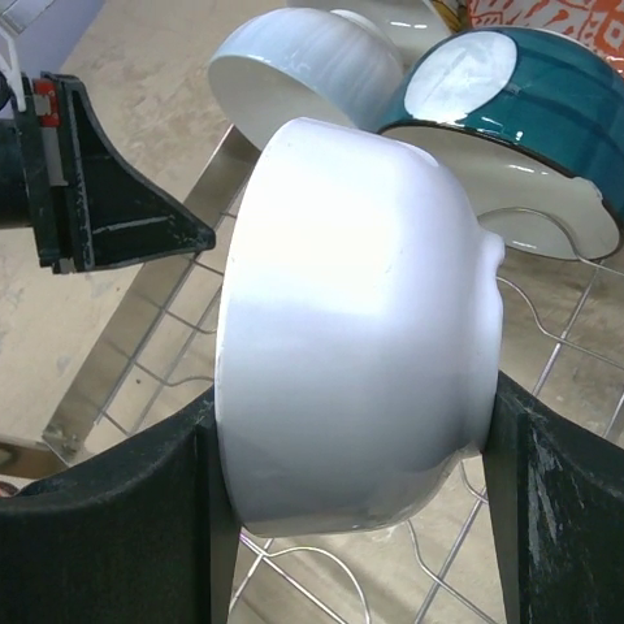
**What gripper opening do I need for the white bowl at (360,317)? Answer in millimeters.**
Around 57 millimeters, I'd say.

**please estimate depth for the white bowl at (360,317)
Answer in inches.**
Depth: 4.1 inches.

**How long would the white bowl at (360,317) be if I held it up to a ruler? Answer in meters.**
Looks like 0.085 meters.

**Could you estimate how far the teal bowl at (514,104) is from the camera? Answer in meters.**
It's roughly 0.184 meters from the lens.

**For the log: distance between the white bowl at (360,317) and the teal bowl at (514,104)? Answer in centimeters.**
Roughly 11.7 centimeters in a straight line.

